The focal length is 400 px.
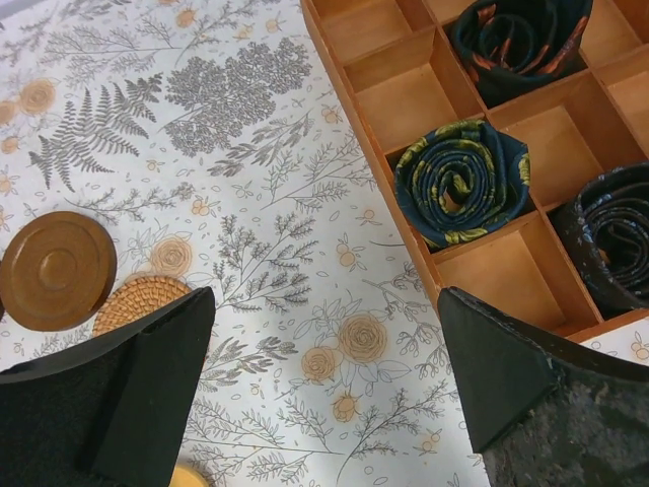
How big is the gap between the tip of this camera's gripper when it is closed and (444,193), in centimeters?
18.7

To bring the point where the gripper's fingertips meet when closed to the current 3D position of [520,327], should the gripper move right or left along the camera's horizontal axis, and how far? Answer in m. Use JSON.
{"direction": "right", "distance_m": 0.050}

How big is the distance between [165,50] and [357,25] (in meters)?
0.194

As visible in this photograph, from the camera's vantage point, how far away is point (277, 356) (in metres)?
0.325

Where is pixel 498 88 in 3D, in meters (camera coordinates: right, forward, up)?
(0.125, 0.290, 0.117)

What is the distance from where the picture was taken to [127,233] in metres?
0.363

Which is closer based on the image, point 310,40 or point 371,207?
point 371,207

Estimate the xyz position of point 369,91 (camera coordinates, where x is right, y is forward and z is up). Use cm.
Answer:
(3.7, 35.6, 14.1)

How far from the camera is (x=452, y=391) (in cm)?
30.3

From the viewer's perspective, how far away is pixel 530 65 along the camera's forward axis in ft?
0.952

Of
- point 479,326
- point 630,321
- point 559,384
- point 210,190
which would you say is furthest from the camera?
point 210,190

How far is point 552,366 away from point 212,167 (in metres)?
0.339

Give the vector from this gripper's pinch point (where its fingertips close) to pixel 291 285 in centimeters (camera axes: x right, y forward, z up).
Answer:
(-3.0, 18.5, -1.3)

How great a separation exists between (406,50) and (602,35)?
17.4 centimetres

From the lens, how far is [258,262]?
0.342 m

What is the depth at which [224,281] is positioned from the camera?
1.124ft

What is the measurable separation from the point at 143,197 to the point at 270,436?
240 mm

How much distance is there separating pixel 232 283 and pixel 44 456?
28.0cm

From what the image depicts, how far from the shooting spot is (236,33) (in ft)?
1.283

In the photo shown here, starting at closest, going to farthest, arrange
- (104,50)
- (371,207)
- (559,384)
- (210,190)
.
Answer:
(559,384) → (371,207) → (210,190) → (104,50)

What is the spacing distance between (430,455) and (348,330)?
111mm

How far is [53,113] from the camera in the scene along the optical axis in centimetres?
40.0

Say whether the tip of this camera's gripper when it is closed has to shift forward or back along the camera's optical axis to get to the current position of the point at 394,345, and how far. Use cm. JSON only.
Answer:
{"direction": "forward", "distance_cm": 16.5}

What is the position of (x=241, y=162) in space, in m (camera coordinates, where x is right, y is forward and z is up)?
(-0.079, 0.362, 0.078)

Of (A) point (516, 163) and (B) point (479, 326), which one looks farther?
(A) point (516, 163)

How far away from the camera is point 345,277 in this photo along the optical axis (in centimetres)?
33.0

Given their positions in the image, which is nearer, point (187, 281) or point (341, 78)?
point (341, 78)
